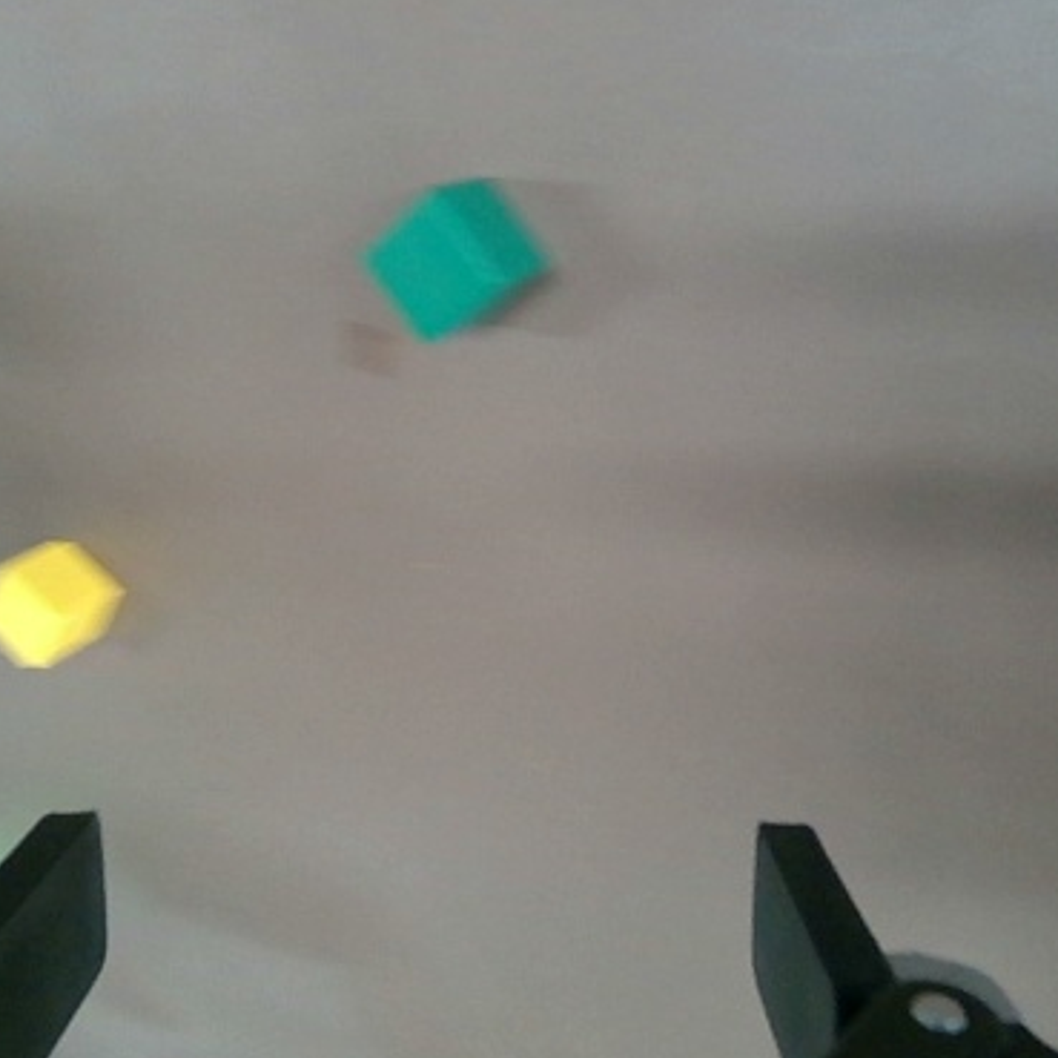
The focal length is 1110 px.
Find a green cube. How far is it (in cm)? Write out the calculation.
Position in the image: (454, 262)
Edges: (388, 303), (519, 216)
Span in the image = √((519 - 388)² + (303 - 216)²) = 157 px
Physical span ≈ 6.9 cm
Distance = focal length × physical span / span in the image = 1110 × 6.9 / 157 = 48.8 cm
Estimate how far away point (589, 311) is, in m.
0.49
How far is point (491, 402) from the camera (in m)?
0.53
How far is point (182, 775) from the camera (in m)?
0.72
